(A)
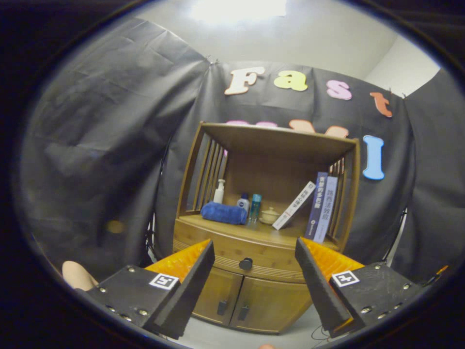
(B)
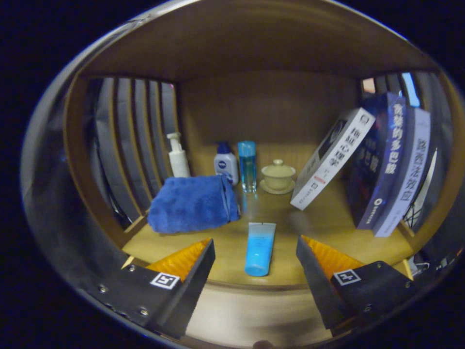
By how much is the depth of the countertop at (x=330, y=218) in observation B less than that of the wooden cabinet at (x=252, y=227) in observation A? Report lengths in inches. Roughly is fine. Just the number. 9
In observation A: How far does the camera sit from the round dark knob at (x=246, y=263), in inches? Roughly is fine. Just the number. 15
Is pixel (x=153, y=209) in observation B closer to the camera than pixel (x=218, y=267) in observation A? yes
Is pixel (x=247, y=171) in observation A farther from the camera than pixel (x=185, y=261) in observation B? yes
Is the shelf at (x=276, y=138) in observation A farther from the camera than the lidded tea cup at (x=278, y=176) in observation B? yes
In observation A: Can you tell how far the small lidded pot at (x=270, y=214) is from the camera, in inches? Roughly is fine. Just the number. 25
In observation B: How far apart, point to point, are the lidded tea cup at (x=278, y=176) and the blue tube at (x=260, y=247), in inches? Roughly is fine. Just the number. 11
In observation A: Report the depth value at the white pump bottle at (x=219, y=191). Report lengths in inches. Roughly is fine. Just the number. 30
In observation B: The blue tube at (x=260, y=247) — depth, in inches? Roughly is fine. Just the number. 10
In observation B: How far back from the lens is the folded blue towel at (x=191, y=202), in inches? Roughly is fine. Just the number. 15
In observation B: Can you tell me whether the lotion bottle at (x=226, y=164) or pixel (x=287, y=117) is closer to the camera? pixel (x=287, y=117)
